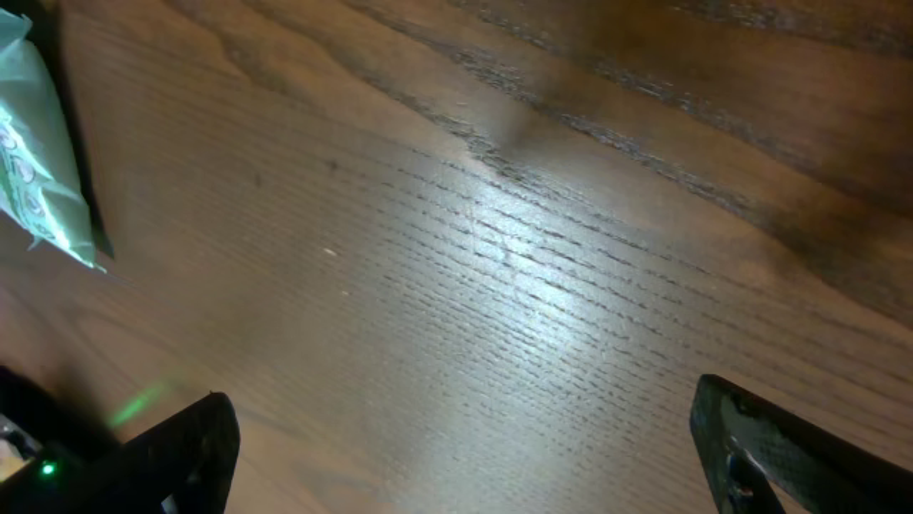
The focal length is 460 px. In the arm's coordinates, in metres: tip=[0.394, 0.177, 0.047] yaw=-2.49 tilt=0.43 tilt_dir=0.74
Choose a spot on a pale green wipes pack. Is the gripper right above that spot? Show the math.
Pale green wipes pack: at (43, 202)
Spot straight below the gripper: (533, 290)
Offset right in the image ≈ -0.231 m
Offset up in the image ≈ -0.001 m
Image right, in the arm's axes = (cos(yaw), sin(yaw)) = (cos(-2.49), sin(-2.49)) = (-0.795, -0.606)
Image up, in the arm's axes = (-sin(yaw), cos(yaw)) = (0.606, -0.795)
Move = offset right × image right + offset up × image up = -0.231 × (-0.795, -0.606) + (-0.001) × (0.606, -0.795) = (0.183, 0.141) m
Target = tip + move = (0.394, 0.177) + (0.183, 0.141) = (0.577, 0.318) m
Length of the move = √(0.183² + 0.141²) = 0.231 m
Lined up (within 0.02 m)? 0.231 ≥ 0.02, so no
